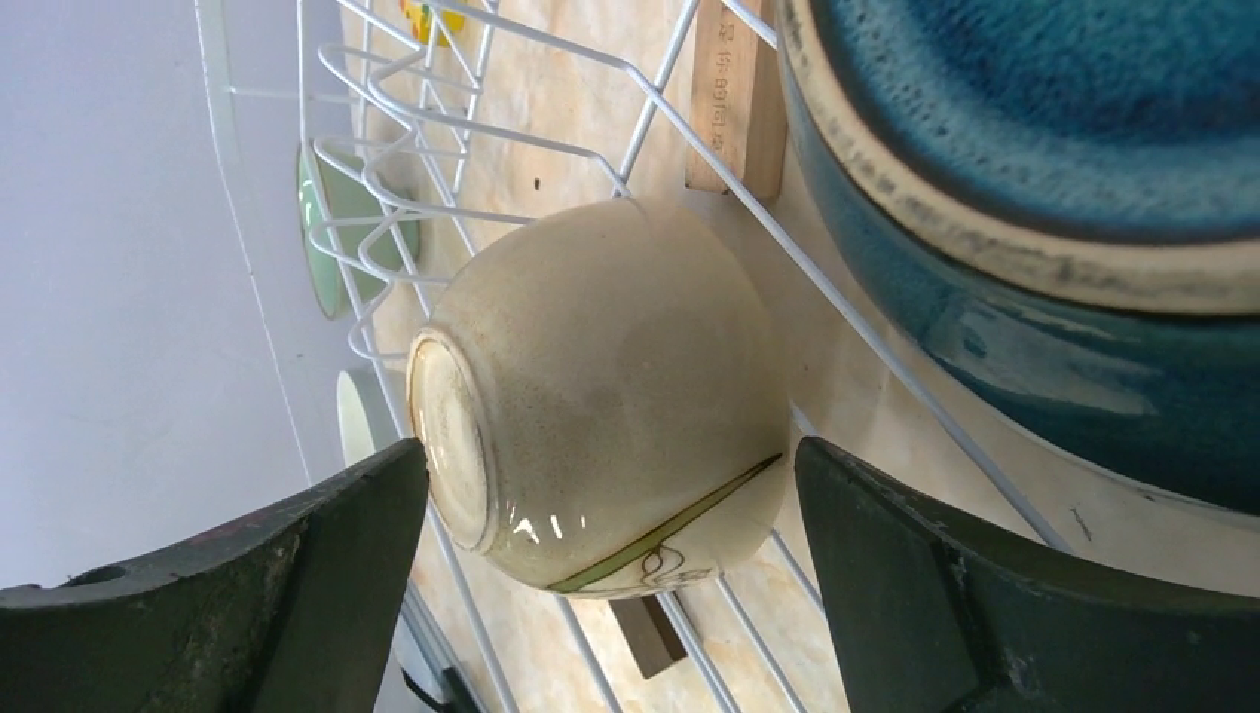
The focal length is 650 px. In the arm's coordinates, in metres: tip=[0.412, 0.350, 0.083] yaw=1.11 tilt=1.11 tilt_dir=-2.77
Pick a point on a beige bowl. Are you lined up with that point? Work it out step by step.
Beige bowl: at (596, 392)
Spot straight below the gripper: (613, 449)
Gap right in the image ≈ 0.011 m (as if seen from straight overhead; perspective puts the point's pixel left of the landing spot)
Gap up in the image ≈ 0.018 m
Image right, in the arm's axes = (cos(yaw), sin(yaw)) = (cos(1.11), sin(1.11)) = (0.445, 0.896)
Image up, in the arm's axes = (-sin(yaw), cos(yaw)) = (-0.896, 0.445)
Move = gap right × image right + gap up × image up = 0.011 × (0.445, 0.896) + 0.018 × (-0.896, 0.445) = (-0.011, 0.018) m
Target = tip + move = (0.412, 0.350) + (-0.011, 0.018) = (0.401, 0.368) m
Distance to move = √((-0.011)² + 0.018²) = 0.021 m
Lined up (within 0.02 m)? 0.021 ≥ 0.02, so no
